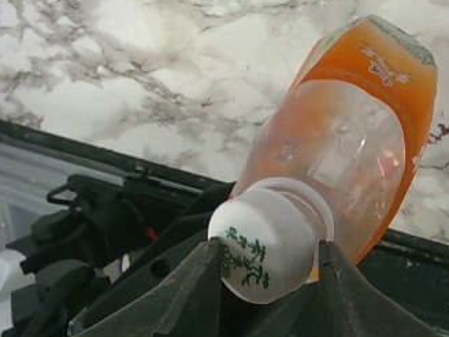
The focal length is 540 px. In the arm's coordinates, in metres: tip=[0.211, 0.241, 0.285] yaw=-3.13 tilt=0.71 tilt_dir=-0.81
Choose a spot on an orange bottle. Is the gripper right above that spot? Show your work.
Orange bottle: pixel (327, 173)
Going straight down, the gripper lands at: (273, 255)
Offset right in the picture ≈ -0.004 m
Offset up in the picture ≈ 0.011 m
Picture right, in the arm's axes = (cos(yaw), sin(yaw)) = (cos(-3.13), sin(-3.13)) = (-1.000, -0.012)
Picture up, in the arm's axes = (-sin(yaw), cos(yaw)) = (0.012, -1.000)
Move = offset right × picture right + offset up × picture up = -0.004 × (-1.000, -0.012) + 0.011 × (0.012, -1.000) = (0.004, -0.011) m
New position = tip + move = (0.211, 0.241) + (0.004, -0.011) = (0.215, 0.230) m
Distance to move = √(0.004² + (-0.011)²) = 0.012 m
Lined up (within 0.02 m)? 0.012 < 0.02, so yes
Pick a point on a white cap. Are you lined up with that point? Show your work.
White cap: pixel (267, 236)
Going straight down, the gripper lands at: (273, 255)
Offset right in the picture ≈ -0.001 m
Offset up in the picture ≈ 0.007 m
Picture right, in the arm's axes = (cos(yaw), sin(yaw)) = (cos(-3.13), sin(-3.13)) = (-1.000, -0.012)
Picture up, in the arm's axes = (-sin(yaw), cos(yaw)) = (0.012, -1.000)
Move = offset right × picture right + offset up × picture up = -0.001 × (-1.000, -0.012) + 0.007 × (0.012, -1.000) = (0.001, -0.007) m
New position = tip + move = (0.211, 0.241) + (0.001, -0.007) = (0.212, 0.234) m
Distance to move = √(0.001² + (-0.007)²) = 0.007 m
Lined up (within 0.02 m)? 0.007 < 0.02, so yes
